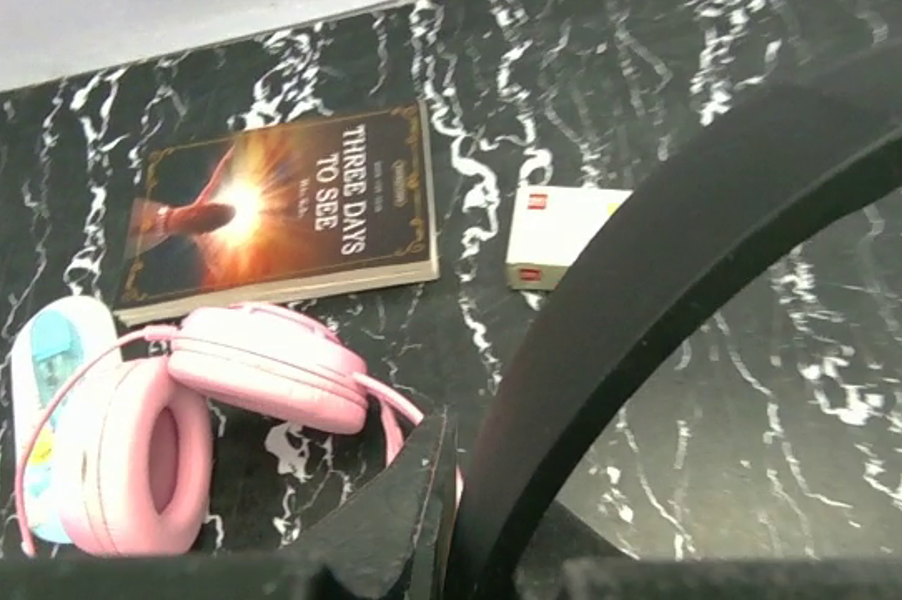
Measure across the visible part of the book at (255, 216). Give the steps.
Physical size ~ 20.9 cm
Edges: (128, 235), (429, 190)
Apparent size = sqrt((429 - 128)**2 + (235 - 190)**2) = 304 px
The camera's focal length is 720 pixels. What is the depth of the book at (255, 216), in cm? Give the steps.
Distance = focal length * physical size / apparent size = 720 * 20.9 / 304 = 49.5 cm
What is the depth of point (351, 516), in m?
0.094
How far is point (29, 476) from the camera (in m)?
0.435
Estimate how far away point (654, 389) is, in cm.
40.5
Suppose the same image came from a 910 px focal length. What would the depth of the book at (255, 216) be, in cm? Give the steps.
Distance = focal length * physical size / apparent size = 910 * 20.9 / 304 = 62.6 cm
